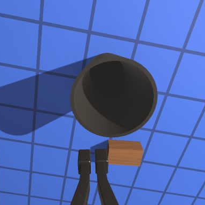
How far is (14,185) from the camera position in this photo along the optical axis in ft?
1.00

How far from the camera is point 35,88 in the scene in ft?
0.78

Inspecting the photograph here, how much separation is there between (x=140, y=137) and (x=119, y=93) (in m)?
0.09

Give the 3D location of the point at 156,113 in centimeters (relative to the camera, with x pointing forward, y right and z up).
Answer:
(25.9, 7.5, -1.5)

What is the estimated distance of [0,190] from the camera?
308 mm

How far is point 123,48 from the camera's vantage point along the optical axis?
22.2cm

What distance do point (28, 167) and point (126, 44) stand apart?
0.24 meters

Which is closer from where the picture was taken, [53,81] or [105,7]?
[105,7]

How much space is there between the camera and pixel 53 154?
281mm

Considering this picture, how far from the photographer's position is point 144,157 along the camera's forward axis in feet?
0.95

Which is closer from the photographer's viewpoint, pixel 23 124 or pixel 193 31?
pixel 193 31

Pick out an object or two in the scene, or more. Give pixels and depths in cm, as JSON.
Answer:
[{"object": "block", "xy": [124, 152], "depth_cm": 25.8}, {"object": "cup", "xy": [113, 96], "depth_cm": 21.9}]

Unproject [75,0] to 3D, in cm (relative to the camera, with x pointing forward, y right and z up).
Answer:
(19.9, -3.0, 11.2)

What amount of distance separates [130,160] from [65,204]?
0.524 feet

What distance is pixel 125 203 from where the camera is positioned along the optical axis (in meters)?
0.33

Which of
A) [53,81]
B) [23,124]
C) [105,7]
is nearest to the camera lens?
[105,7]

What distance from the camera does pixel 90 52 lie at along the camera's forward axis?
0.728 ft

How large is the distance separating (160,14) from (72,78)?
0.415 feet
